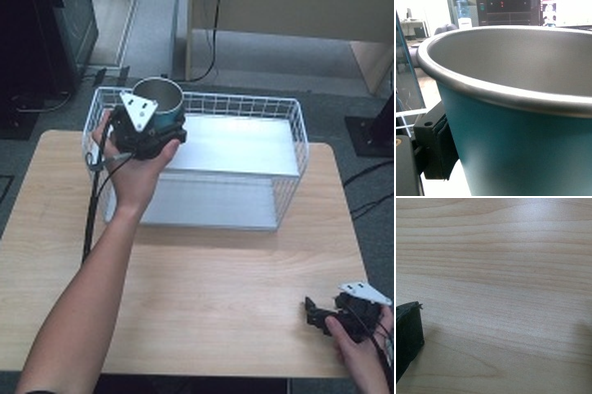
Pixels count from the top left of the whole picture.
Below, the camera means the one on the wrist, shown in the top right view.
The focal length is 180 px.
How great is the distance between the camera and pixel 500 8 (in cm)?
175.0

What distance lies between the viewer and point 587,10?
1.668 meters

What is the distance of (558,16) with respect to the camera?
1.694 m

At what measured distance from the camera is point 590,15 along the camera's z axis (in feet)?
5.519

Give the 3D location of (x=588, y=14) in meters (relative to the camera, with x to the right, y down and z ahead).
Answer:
(0.958, -0.857, 1.679)

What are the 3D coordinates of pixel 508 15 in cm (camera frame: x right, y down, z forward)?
(14.7, -82.4, 177.2)

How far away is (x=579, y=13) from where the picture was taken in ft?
5.496

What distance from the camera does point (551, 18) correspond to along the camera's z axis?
1.703m

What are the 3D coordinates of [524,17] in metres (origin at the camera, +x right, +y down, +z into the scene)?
(0.311, -0.814, 1.762)

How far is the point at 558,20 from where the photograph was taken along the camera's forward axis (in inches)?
67.23

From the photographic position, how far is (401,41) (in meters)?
1.540

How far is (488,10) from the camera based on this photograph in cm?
176.5
